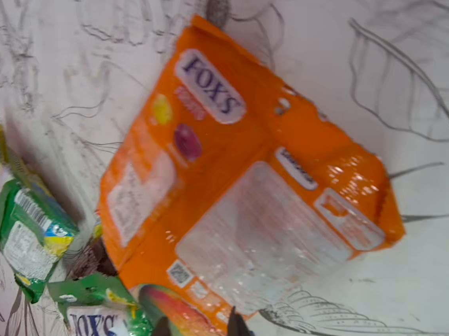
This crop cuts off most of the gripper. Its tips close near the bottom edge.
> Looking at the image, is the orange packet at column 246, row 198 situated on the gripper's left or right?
right
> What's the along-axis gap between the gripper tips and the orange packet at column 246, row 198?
4.0cm
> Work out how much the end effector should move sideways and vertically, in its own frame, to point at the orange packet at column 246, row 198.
2.3cm right / 2.7cm up
